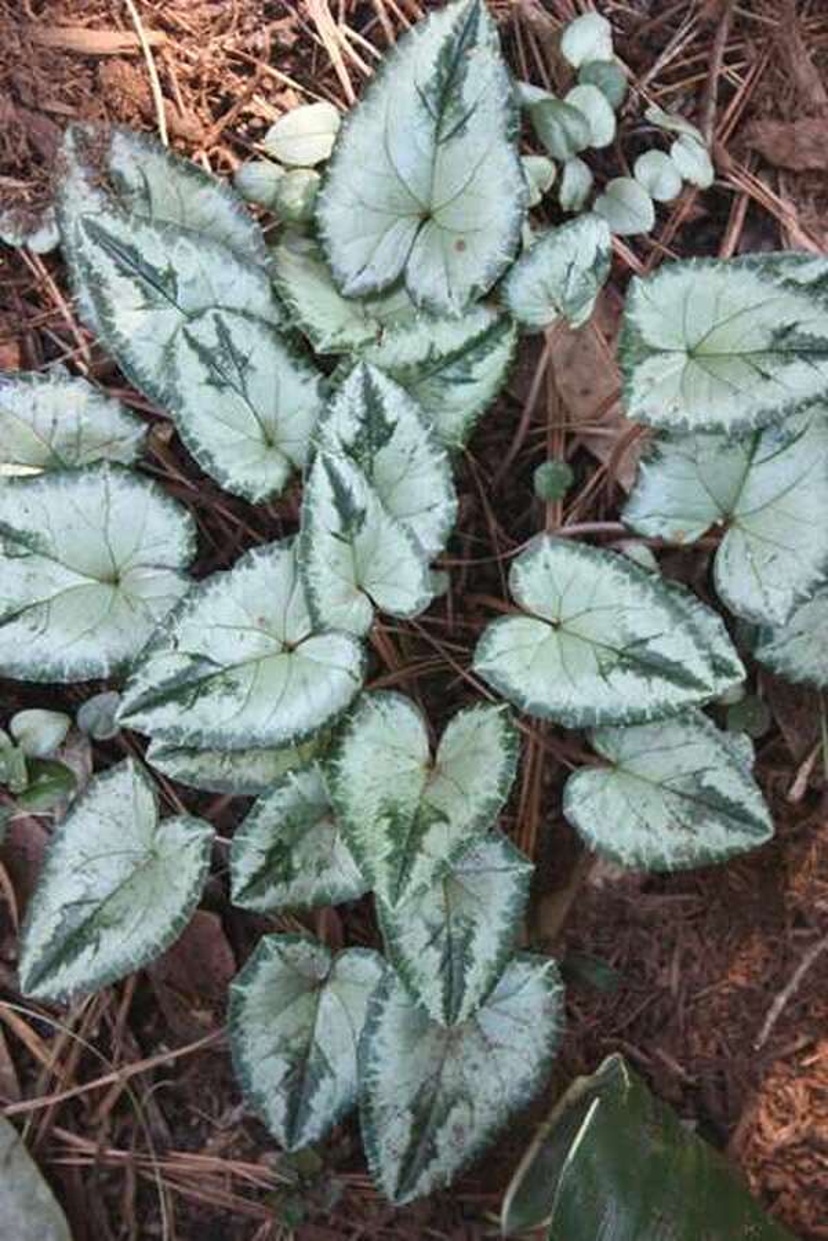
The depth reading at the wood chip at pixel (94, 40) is 606 millimetres.
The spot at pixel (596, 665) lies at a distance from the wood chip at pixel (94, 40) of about 228 millimetres.
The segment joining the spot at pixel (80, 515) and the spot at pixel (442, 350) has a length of 105 millimetres.
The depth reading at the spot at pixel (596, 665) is 552 millimetres.
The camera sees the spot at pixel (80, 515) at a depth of 568 millimetres.
